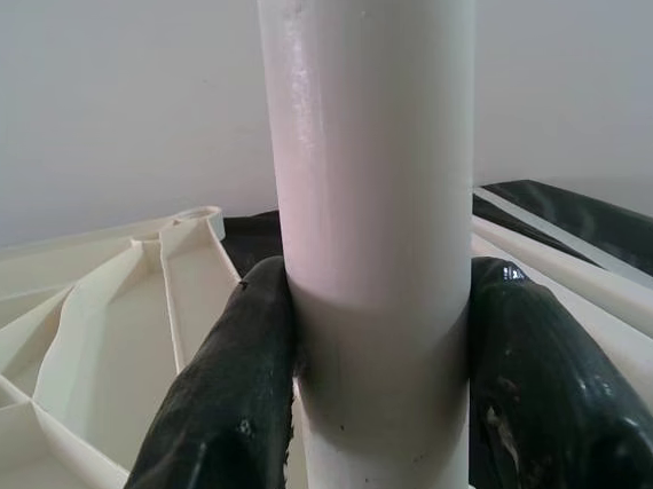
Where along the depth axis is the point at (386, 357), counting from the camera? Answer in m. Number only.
0.075
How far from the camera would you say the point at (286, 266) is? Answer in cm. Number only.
8.3
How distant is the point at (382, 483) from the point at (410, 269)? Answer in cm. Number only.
4.1
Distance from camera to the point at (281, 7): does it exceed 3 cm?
yes
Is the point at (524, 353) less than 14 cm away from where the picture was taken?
yes
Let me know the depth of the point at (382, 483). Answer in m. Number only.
0.083
